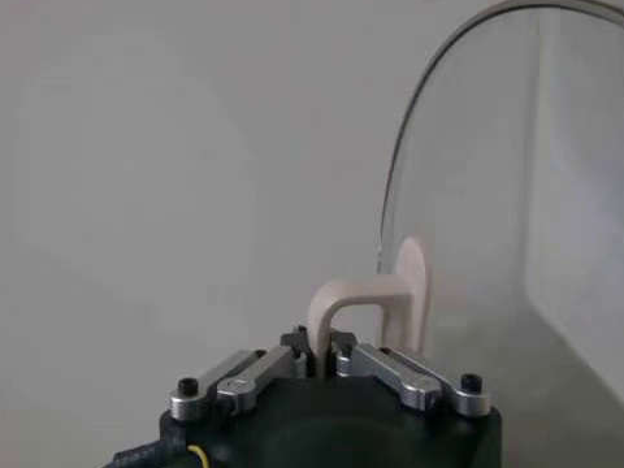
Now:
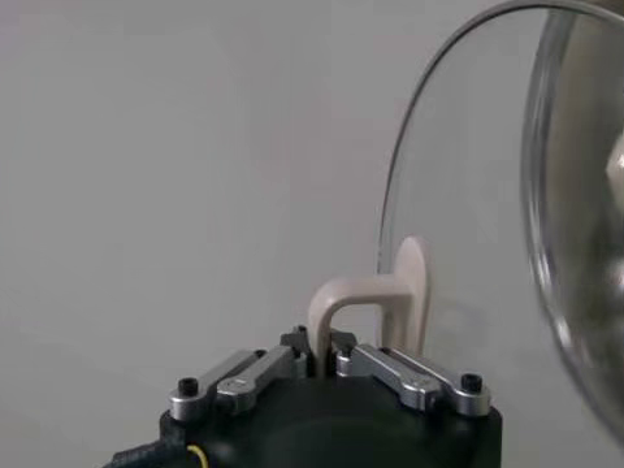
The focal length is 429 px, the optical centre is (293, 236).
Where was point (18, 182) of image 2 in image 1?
out of view
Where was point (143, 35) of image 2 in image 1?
out of view
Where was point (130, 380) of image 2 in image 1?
[61, 161]
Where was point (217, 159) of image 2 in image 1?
out of view
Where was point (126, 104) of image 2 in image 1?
out of view
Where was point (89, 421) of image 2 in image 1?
[33, 209]
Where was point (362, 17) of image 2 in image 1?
out of view
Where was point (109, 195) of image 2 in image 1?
out of view
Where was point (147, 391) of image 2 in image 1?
[79, 169]
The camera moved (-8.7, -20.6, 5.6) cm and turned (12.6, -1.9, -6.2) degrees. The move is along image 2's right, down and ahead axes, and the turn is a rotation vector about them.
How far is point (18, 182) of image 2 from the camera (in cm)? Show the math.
In image 1: out of view, so can't triangulate
Depth by eye ≈ 57.5 cm
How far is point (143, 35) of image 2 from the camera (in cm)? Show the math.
In image 1: out of view, so can't triangulate
Depth by eye ≈ 52.0 cm
